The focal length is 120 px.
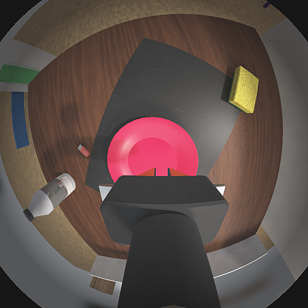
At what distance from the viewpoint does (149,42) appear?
0.187 meters

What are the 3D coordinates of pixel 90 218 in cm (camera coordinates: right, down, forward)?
(-22.6, 23.2, 34.0)

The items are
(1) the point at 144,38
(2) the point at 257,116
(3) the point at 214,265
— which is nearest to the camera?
(1) the point at 144,38

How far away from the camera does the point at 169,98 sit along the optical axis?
22.5cm

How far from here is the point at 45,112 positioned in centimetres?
24.3

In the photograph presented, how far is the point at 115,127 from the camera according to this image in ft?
0.813

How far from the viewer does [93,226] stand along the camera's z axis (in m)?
0.354

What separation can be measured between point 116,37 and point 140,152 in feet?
1.003

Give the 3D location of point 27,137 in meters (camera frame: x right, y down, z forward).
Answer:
(-1.886, -0.241, 1.020)

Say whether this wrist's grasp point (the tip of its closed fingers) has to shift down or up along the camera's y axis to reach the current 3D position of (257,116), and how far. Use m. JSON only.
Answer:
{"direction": "up", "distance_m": 0.124}

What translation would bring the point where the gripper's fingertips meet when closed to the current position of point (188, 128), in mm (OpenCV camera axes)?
(62, -81, 79)

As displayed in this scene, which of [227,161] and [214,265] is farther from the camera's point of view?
[214,265]

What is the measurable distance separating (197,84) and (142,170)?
0.755 ft

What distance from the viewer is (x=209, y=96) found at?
0.217 m

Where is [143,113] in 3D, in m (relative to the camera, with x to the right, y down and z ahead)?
(-0.021, -0.085, 0.236)

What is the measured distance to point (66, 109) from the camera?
24.0cm

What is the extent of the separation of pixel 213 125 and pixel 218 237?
0.427m

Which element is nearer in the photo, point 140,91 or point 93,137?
point 140,91

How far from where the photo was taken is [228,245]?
1.201ft

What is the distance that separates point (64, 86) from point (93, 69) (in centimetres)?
9.9

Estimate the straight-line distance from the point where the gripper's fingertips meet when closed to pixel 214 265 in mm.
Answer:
547

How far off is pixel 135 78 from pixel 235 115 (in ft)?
0.792

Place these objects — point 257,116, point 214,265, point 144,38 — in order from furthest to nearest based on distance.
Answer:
point 214,265 → point 257,116 → point 144,38

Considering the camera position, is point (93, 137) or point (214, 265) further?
point (214, 265)

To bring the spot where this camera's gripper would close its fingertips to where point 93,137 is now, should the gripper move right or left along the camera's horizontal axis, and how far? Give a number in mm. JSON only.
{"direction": "left", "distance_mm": 155}

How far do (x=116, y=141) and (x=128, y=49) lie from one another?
0.725ft

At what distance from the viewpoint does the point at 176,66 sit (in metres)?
0.203
